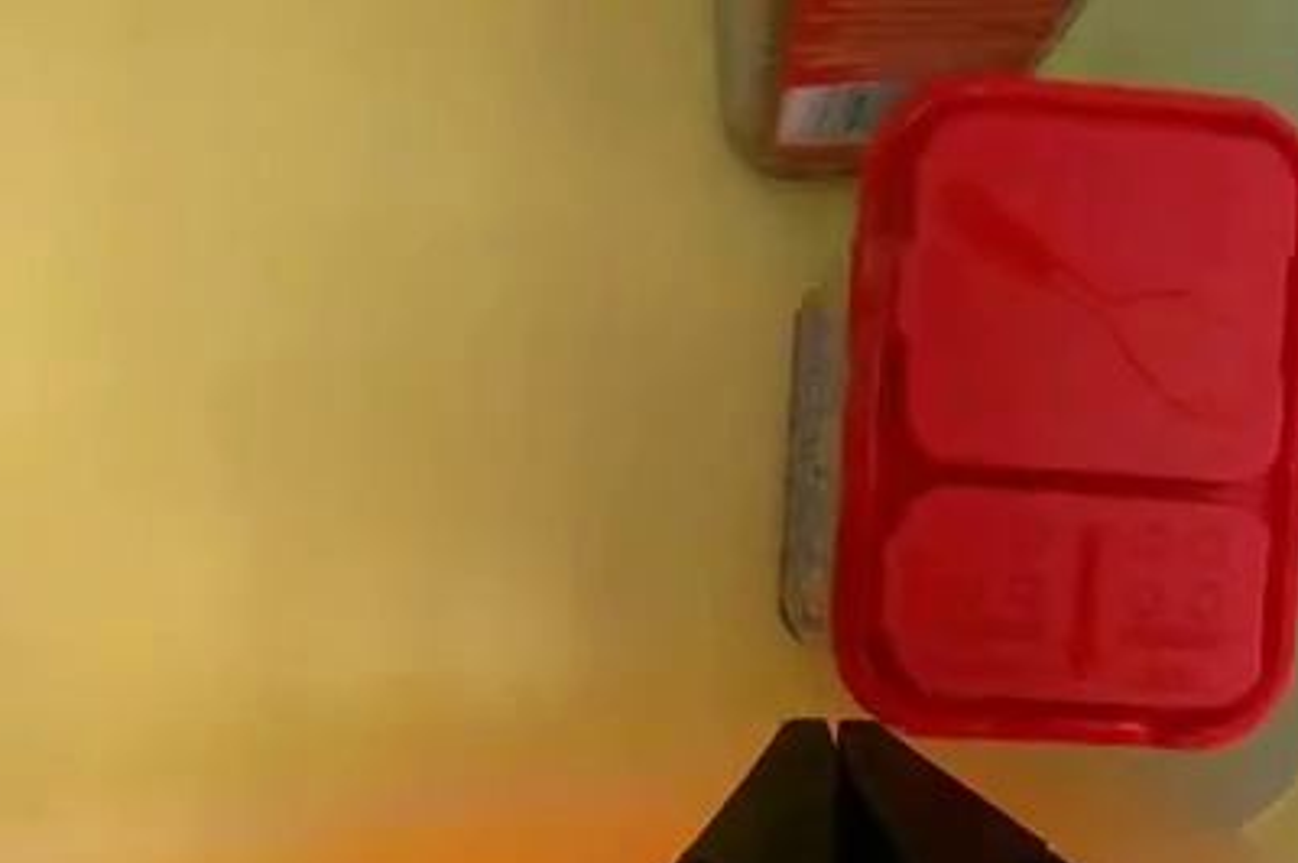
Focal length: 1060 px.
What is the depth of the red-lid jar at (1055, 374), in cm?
9.8
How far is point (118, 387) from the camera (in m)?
0.18
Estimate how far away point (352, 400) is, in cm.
18.2
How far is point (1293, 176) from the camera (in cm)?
9.7
